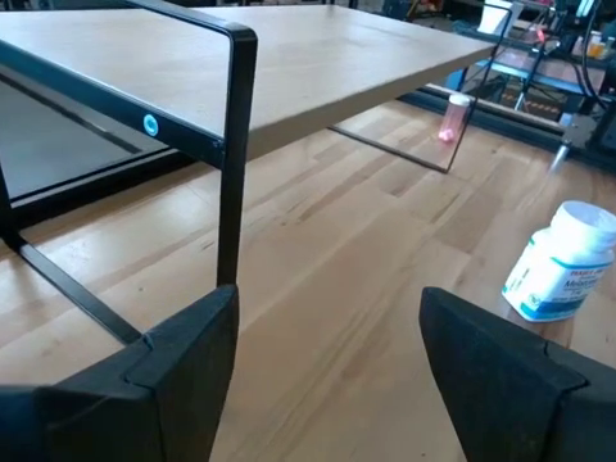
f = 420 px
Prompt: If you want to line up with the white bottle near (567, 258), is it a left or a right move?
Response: The white bottle near (567, 258)? right.

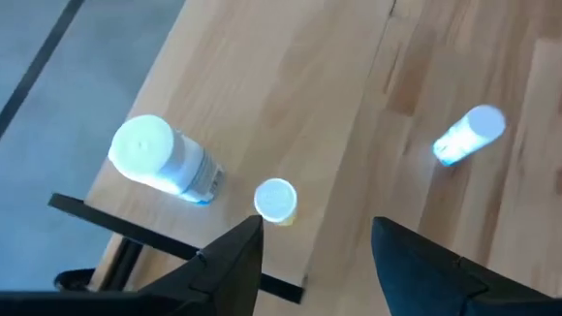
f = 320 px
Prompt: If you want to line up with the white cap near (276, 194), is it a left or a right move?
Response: The white cap near (276, 194)? left.

